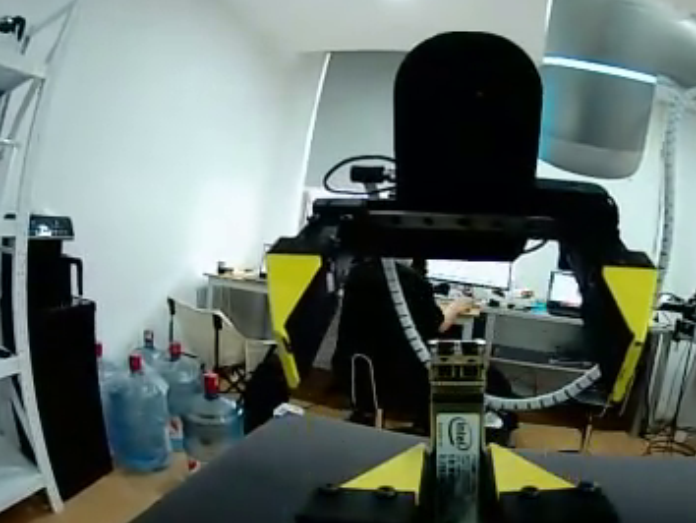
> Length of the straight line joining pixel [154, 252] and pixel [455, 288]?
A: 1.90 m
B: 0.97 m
A
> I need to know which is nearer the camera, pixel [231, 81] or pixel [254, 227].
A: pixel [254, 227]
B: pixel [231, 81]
B
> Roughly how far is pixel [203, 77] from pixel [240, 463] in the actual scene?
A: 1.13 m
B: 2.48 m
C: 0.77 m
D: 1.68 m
B
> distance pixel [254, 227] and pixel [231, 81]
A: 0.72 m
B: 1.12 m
B
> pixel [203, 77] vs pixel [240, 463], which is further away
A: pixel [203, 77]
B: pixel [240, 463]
A
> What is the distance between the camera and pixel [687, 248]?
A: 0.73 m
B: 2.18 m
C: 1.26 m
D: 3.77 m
B
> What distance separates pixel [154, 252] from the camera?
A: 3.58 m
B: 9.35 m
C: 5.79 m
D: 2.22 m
D
